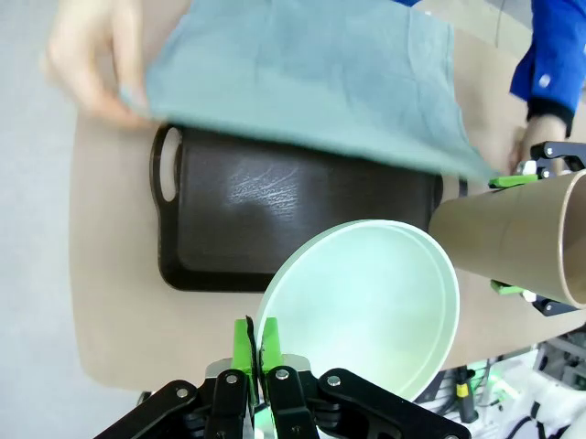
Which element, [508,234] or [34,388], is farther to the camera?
[34,388]

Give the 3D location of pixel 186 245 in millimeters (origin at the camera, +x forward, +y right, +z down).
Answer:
(385, -119, 23)

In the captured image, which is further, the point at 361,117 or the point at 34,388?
the point at 34,388

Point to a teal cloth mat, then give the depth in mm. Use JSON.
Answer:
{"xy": [311, 74], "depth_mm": 388}

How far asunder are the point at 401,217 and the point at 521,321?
396mm

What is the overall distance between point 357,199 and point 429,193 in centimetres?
11.9

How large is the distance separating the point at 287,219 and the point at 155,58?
10.44 inches

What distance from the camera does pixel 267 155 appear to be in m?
0.395

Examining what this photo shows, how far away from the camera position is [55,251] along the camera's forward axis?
1.015 m

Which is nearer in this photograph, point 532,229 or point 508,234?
point 532,229

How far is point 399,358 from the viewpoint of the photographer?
184mm

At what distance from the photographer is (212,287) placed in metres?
0.378

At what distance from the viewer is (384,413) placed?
0.080m

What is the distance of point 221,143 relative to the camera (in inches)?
15.03

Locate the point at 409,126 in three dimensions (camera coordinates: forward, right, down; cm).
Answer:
(42.8, 17.2, -13.9)

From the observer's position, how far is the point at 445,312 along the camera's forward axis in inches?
6.95

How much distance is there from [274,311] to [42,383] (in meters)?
1.527

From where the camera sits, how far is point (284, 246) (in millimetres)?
410
